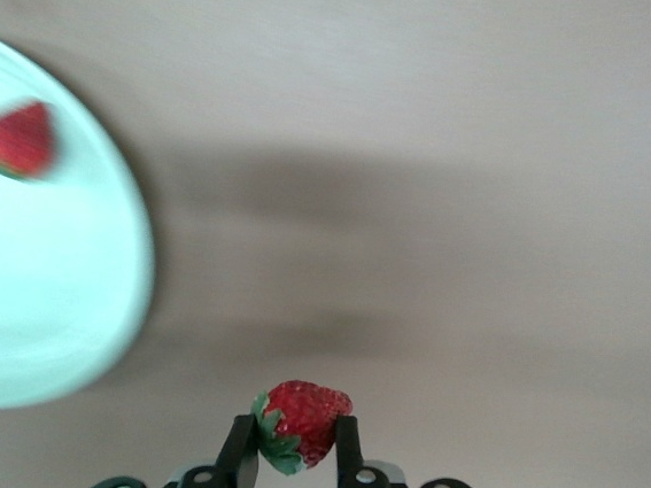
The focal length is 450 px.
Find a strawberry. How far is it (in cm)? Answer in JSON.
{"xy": [297, 412], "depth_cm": 14.7}
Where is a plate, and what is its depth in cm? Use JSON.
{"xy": [52, 250], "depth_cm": 24.0}
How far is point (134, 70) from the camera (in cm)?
21.5
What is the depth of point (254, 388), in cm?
27.9
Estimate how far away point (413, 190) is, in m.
0.24
